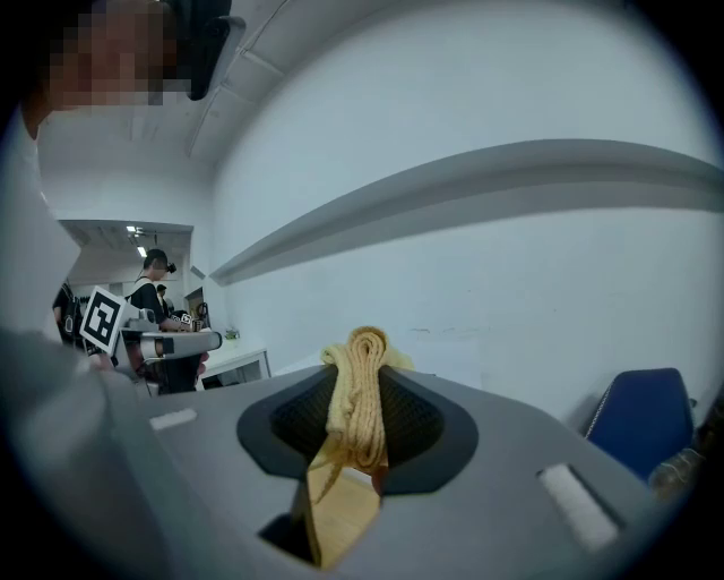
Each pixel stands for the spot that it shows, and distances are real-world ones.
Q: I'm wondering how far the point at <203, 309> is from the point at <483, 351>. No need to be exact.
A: ~110 in
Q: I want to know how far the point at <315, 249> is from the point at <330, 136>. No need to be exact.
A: Roughly 22 in in a straight line.
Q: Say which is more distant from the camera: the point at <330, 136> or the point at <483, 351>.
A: The point at <330, 136> is farther.
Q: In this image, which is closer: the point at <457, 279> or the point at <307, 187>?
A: I'd say the point at <457, 279>.
